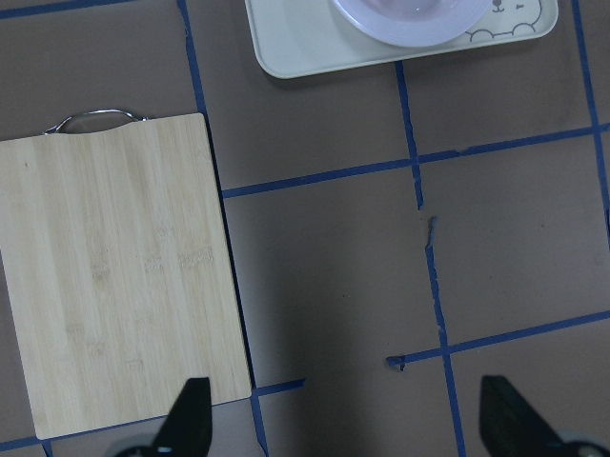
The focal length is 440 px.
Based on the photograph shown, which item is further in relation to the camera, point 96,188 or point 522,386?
point 522,386

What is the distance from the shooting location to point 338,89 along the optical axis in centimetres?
52.7

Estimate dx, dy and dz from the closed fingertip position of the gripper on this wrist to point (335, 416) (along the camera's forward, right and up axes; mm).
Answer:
(376, 22, -169)

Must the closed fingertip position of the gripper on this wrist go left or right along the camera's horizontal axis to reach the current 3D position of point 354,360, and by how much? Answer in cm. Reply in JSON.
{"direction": "right", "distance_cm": 4.4}

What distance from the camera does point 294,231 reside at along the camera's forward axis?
52.5 centimetres

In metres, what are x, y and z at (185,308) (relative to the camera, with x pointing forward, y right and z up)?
(0.506, -0.140, -0.090)

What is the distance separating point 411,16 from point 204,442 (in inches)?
21.08

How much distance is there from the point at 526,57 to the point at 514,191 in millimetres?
170

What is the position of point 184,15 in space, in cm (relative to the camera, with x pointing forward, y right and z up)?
(50.9, -14.2, 24.8)

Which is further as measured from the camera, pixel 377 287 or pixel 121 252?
pixel 377 287

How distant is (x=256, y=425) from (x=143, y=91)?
1.350ft

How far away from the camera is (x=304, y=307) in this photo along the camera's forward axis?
1.734 feet

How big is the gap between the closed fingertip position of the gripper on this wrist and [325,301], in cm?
37.1

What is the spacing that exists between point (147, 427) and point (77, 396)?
0.281ft

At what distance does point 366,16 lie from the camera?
52.4 centimetres

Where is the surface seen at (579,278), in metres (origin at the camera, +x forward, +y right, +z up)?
(0.566, 0.349, -0.062)

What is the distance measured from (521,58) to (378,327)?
38.0cm

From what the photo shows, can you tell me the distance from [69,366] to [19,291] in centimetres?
9.9

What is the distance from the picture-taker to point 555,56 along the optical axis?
0.56 m

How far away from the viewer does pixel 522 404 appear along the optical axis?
0.409 feet

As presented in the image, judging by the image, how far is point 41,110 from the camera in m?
0.49

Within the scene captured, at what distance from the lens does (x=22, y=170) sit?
0.49 meters

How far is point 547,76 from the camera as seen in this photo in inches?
21.91

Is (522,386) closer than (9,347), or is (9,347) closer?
(9,347)

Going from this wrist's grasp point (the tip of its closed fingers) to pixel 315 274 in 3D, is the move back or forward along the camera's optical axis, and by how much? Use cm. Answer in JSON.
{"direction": "forward", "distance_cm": 36.8}
